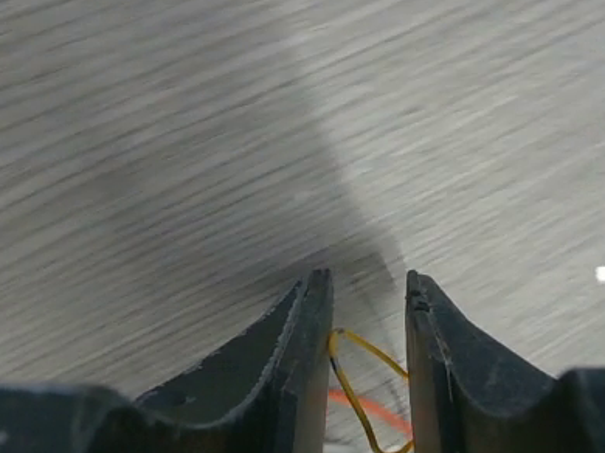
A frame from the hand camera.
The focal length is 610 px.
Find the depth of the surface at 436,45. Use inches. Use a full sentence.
Seen from the camera, the surface at 436,45 lies at a depth of 5.8 in.
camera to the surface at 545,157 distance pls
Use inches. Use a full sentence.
The surface at 545,157 has a depth from the camera of 6.3 in.
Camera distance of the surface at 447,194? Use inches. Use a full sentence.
From the viewpoint of this photo, the surface at 447,194 is 6.1 in away.
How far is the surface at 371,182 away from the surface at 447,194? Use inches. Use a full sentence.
As the crow flies, the surface at 371,182 to the surface at 447,194 is 0.8 in.
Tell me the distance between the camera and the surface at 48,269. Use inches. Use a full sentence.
The distance between the lens and the surface at 48,269 is 5.5 in.
